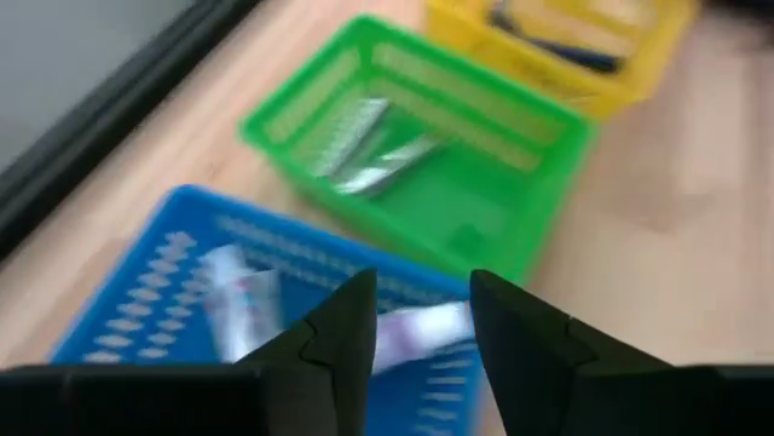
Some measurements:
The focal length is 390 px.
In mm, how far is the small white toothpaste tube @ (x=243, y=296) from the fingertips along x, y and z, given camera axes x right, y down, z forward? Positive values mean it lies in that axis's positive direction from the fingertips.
(-85, 19, 89)
